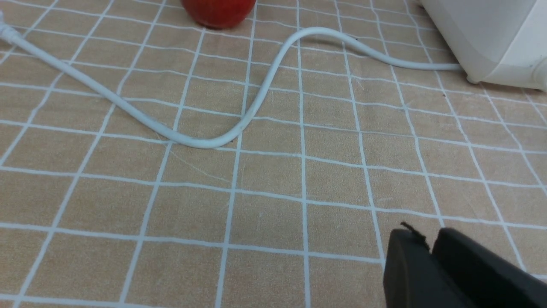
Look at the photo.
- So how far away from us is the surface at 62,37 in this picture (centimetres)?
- Its depth is about 31.1 cm.
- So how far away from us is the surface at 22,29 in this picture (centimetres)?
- Its depth is about 30.5 cm.
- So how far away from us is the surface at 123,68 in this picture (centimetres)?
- Its depth is about 30.2 cm.
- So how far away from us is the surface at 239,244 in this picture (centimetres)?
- Its depth is about 21.9 cm.
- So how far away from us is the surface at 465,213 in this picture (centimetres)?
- Its depth is about 28.0 cm.
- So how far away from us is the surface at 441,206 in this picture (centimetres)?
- Its depth is about 27.9 cm.
